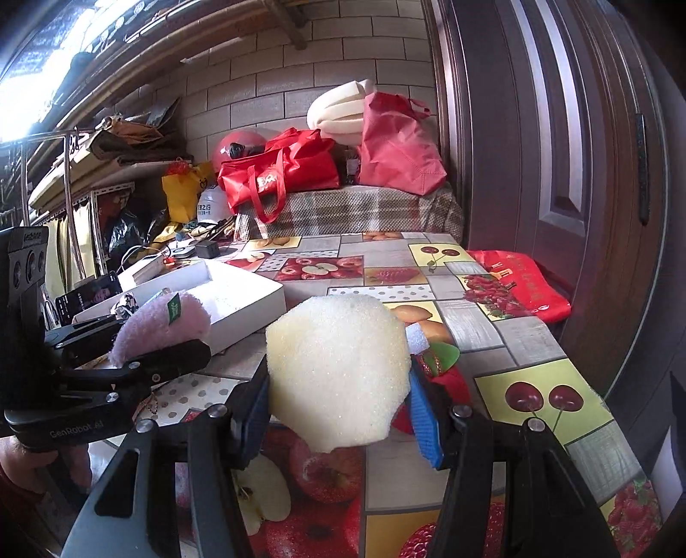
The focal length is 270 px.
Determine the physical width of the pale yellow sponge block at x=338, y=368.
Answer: 5.7 cm
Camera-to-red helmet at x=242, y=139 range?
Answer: 84.8 cm
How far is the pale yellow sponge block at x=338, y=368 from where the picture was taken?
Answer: 9.9 cm
